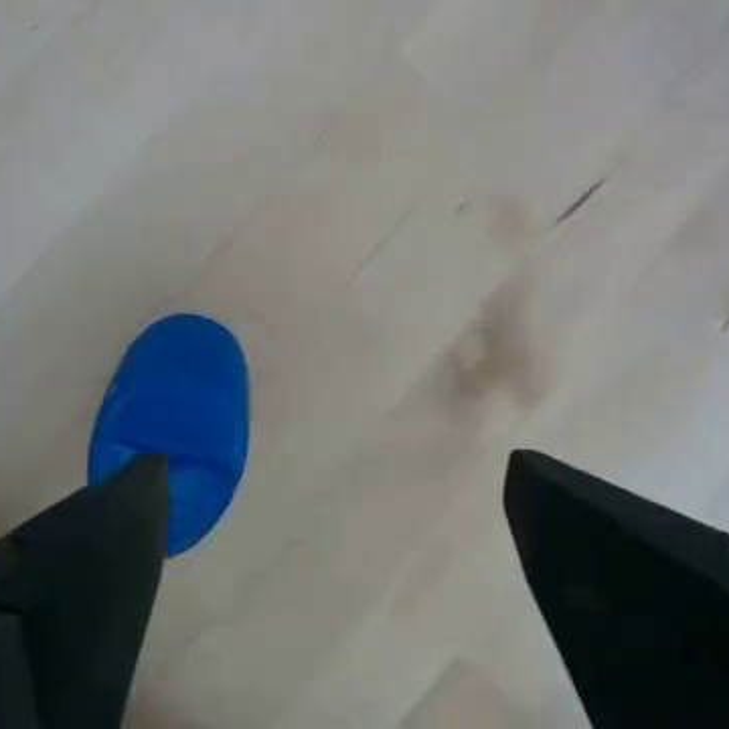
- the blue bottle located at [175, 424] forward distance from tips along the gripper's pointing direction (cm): 6.4
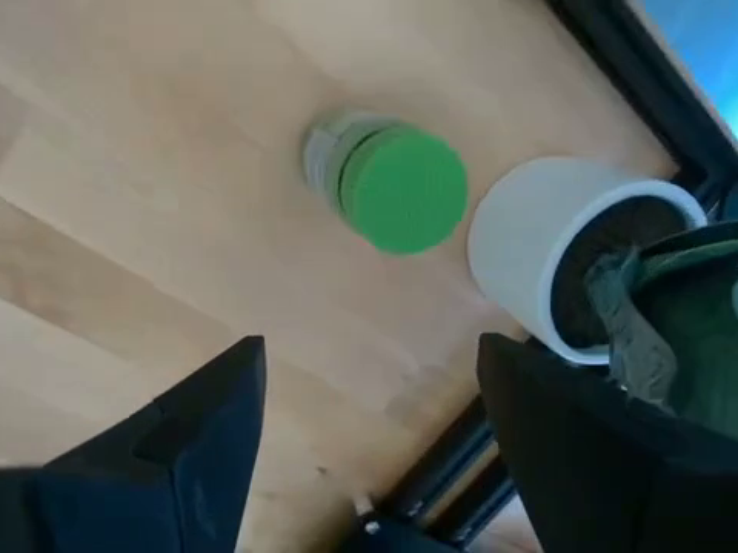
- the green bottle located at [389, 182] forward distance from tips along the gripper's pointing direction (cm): 7.6
